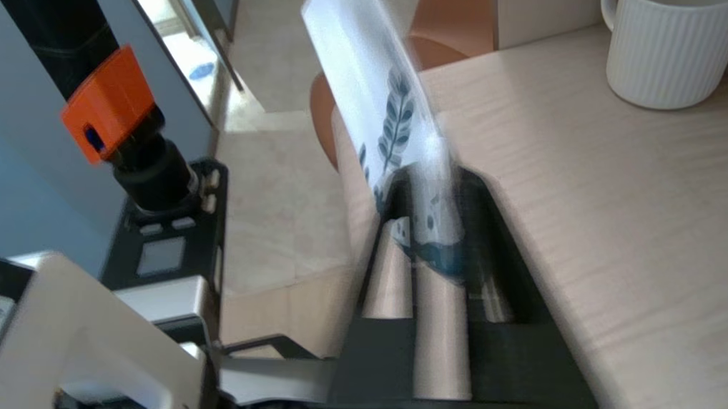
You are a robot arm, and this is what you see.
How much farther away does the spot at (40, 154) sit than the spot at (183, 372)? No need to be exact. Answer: 44 centimetres
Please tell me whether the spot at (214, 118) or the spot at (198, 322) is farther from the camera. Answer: The spot at (214, 118)
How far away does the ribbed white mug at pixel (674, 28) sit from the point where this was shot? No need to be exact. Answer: 32 centimetres
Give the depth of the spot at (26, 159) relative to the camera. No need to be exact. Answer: 90 centimetres
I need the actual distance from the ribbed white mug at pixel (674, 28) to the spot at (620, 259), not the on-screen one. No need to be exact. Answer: 18 centimetres
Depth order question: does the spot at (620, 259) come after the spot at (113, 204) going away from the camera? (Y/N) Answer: N
